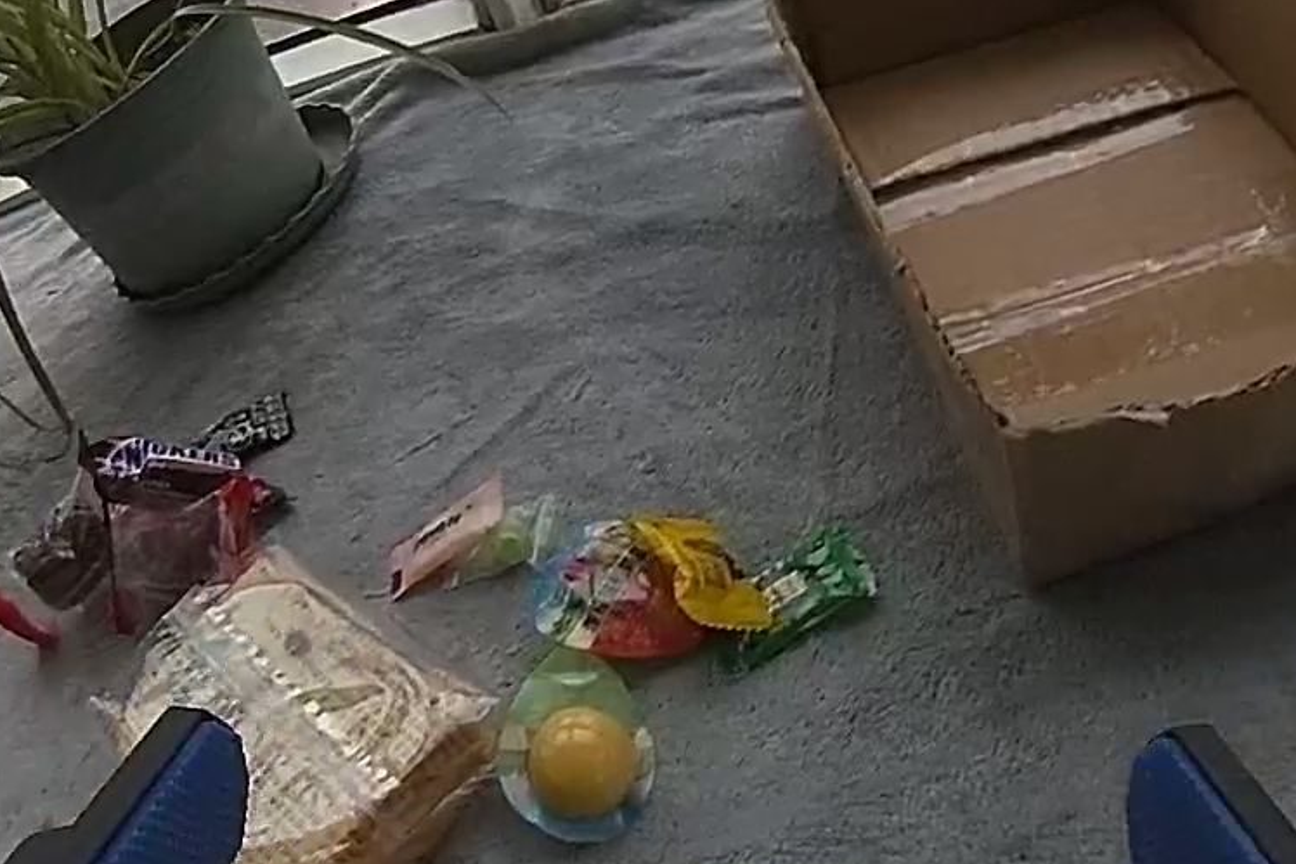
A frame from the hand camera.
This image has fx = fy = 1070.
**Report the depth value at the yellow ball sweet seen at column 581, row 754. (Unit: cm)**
approximately 25.1 cm

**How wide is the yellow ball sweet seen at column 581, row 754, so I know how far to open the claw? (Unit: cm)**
approximately 2.7 cm

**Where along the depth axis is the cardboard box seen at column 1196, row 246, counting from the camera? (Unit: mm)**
approximately 307 mm

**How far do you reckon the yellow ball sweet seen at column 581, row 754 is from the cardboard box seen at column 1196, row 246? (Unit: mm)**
approximately 239 mm

